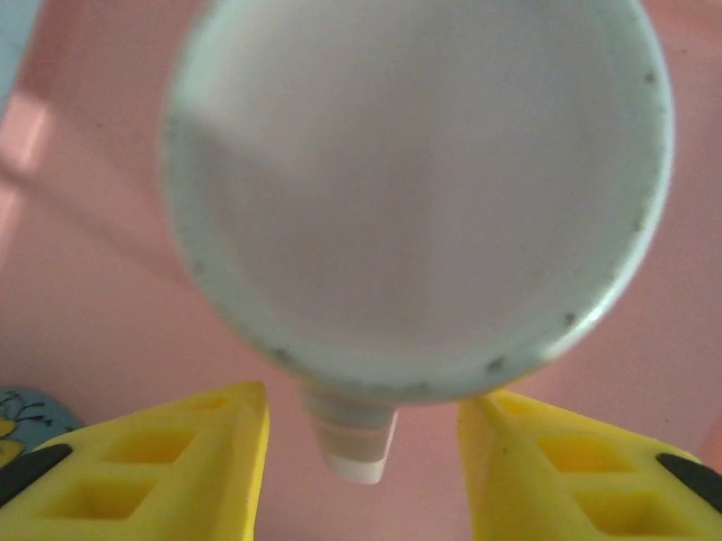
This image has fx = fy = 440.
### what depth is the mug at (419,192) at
4.6 cm

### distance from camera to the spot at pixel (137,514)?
5.1 cm

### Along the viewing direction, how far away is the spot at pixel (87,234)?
16.6 cm

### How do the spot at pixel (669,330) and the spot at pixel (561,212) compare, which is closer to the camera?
the spot at pixel (561,212)

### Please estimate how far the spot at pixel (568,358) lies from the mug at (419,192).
11.8 cm

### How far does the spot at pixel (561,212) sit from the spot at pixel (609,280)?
0.8 cm

